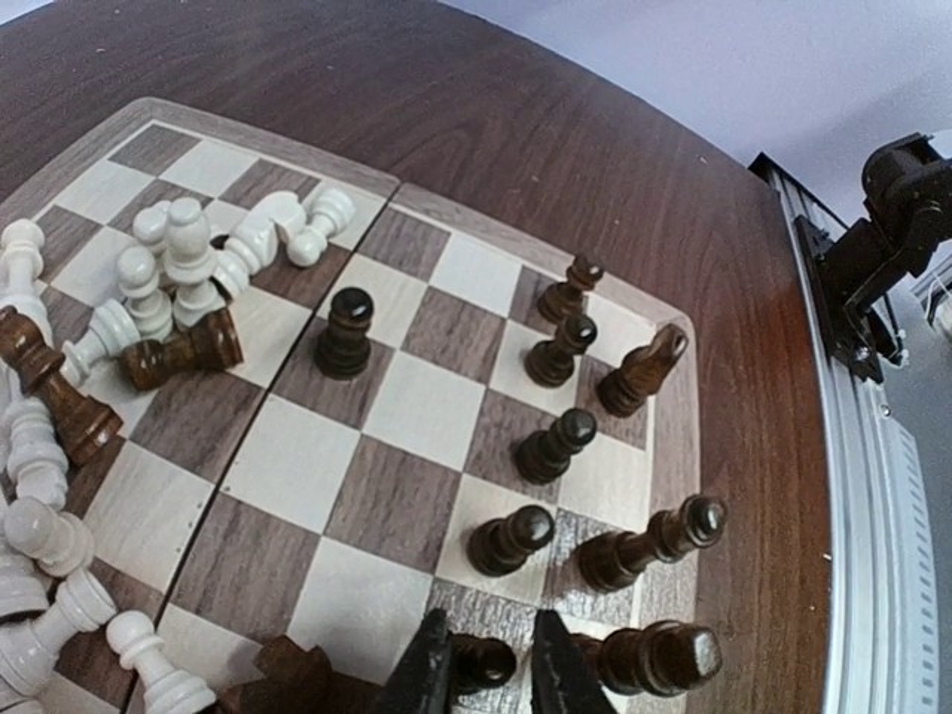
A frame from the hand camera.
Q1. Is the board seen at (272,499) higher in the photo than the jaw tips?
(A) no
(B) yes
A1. (B) yes

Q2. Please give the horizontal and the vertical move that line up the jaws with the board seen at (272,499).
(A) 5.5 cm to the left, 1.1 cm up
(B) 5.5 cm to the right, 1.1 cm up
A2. (A) 5.5 cm to the left, 1.1 cm up

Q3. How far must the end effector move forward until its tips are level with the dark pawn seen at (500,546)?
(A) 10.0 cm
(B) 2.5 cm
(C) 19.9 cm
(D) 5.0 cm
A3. (B) 2.5 cm

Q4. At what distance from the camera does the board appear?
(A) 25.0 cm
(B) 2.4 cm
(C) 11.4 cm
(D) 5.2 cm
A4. (C) 11.4 cm

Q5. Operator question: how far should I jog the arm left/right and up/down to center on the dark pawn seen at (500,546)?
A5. 0.1 cm to the right, 0.1 cm up

